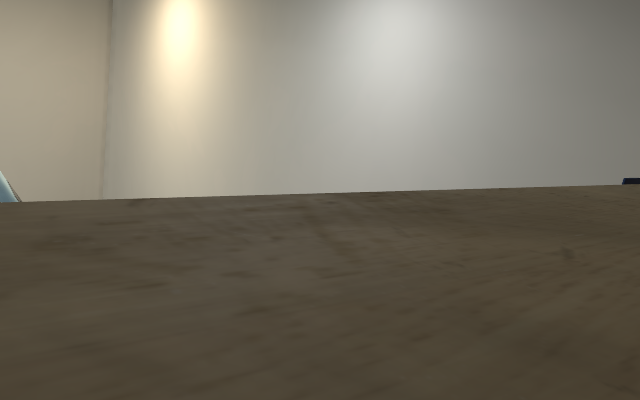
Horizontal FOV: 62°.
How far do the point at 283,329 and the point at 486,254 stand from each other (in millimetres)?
103

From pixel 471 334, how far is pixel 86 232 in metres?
0.11

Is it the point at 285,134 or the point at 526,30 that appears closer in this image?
the point at 526,30

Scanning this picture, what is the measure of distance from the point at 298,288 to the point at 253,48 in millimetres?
2296

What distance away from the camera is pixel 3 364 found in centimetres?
9.2

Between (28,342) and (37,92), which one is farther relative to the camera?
(37,92)

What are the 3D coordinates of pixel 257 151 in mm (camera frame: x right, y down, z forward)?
(-272, -211, 2315)

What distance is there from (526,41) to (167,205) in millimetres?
1281

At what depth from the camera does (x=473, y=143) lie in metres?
1.41

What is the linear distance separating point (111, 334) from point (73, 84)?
4310mm

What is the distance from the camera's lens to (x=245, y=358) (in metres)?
0.11

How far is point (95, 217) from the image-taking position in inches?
6.63

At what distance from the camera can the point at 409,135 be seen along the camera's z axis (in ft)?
5.24

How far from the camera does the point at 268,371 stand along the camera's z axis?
0.10 meters

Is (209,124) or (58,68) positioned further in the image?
(58,68)

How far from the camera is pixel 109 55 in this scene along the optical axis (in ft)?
13.18

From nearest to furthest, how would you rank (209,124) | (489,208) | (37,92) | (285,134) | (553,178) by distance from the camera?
(489,208) < (553,178) < (285,134) < (209,124) < (37,92)

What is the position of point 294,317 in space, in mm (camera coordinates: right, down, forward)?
(-6, 28, 125)

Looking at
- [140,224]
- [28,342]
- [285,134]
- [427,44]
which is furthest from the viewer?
[285,134]

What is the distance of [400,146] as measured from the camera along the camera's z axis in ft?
5.34

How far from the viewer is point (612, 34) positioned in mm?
1124

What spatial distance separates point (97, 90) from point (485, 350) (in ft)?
14.33

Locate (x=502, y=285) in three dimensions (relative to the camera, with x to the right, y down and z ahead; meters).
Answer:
(0.057, 0.027, 0.167)
